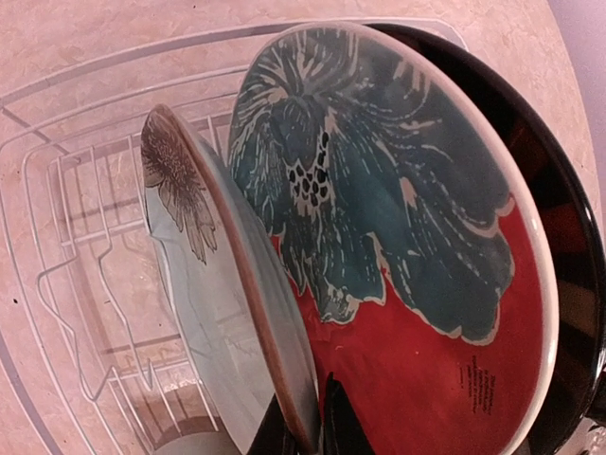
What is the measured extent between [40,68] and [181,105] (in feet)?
0.475

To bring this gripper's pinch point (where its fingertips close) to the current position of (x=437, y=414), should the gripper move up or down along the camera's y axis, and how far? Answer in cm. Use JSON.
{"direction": "down", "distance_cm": 2.1}

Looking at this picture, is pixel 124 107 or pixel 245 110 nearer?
pixel 245 110

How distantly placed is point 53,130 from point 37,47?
88 mm

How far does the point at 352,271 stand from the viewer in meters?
0.150

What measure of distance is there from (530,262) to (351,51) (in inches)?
3.06

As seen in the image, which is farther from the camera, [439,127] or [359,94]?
[359,94]

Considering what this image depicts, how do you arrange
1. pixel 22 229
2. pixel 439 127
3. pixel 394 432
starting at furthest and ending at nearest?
1. pixel 22 229
2. pixel 394 432
3. pixel 439 127

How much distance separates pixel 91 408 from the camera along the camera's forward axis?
0.230 meters

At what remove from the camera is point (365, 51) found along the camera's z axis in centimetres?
8.8

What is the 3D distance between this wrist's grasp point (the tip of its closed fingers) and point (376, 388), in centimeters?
7.1

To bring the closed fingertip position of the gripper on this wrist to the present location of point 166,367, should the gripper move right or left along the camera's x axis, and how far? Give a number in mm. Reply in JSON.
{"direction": "left", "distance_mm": 116}

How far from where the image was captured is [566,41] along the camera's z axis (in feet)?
1.205

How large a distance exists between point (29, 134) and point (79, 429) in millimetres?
271

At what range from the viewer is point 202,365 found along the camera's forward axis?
0.238m

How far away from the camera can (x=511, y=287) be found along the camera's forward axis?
0.069 metres

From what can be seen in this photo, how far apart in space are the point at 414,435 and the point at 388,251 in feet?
0.271

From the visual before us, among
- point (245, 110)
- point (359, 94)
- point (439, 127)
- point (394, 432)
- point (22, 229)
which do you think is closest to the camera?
point (439, 127)

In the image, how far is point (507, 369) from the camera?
7.3 centimetres

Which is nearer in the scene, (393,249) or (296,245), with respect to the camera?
(393,249)

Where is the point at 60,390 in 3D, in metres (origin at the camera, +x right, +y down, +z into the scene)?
(-0.220, 0.146, 0.221)

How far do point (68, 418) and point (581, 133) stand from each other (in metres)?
0.739

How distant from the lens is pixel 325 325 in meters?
0.187

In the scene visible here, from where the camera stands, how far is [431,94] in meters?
0.072

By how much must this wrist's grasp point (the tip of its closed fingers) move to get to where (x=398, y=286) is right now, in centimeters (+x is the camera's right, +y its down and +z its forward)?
(3.5, -2.8, 2.9)

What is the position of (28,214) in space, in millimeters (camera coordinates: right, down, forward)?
(-228, -11, 212)

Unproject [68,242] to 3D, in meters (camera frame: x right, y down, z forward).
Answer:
(-0.189, 0.011, 0.223)
